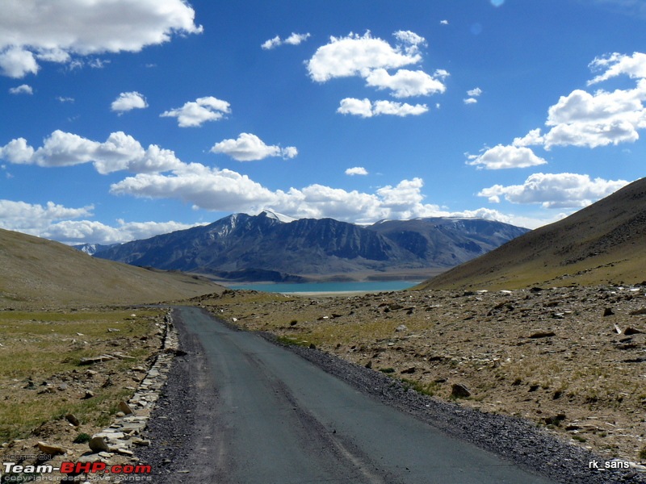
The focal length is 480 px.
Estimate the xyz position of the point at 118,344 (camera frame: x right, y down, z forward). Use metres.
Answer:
(-15.41, 7.75, 35.97)

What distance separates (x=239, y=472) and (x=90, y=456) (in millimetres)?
3617

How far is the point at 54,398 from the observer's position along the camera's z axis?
17766mm

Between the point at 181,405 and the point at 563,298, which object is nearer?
the point at 181,405

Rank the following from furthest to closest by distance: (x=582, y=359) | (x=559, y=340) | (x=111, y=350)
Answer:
(x=111, y=350)
(x=559, y=340)
(x=582, y=359)

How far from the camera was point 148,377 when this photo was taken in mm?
21547

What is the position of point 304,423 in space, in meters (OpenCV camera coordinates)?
(-0.56, 5.33, 13.99)

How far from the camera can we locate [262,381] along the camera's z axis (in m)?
21.0

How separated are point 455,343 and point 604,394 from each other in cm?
1261

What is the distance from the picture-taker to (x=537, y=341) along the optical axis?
24.9 metres

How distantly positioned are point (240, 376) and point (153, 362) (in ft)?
22.9

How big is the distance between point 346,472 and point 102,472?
5088 millimetres

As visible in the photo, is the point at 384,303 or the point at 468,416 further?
the point at 384,303

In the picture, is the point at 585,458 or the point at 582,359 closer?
the point at 585,458

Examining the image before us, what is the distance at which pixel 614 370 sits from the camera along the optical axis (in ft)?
58.5

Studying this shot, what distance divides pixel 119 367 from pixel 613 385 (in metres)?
22.2

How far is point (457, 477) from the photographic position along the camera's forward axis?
32.3 feet

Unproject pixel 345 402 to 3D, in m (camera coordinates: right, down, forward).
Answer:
(0.78, 5.64, 16.73)

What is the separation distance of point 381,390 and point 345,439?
22.4ft

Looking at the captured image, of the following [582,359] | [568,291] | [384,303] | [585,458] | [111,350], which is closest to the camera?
[585,458]

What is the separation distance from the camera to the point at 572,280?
68.8m

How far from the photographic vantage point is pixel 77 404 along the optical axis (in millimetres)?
16625

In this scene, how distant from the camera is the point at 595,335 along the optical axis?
78.9 feet
